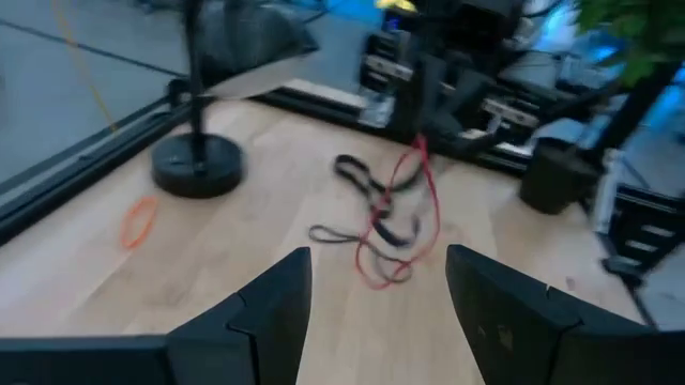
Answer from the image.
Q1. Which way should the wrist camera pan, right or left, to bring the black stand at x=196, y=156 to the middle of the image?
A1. left

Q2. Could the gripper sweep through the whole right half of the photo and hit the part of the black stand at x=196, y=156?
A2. no

